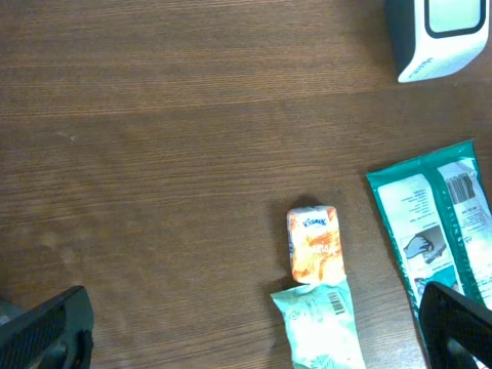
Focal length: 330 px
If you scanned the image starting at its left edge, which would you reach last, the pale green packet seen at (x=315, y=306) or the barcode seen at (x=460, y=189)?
the barcode
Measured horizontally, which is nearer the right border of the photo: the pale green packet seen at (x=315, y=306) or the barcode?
the barcode
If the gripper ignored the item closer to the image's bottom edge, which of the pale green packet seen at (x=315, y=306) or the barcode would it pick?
the barcode
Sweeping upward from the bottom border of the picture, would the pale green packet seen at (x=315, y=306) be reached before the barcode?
yes
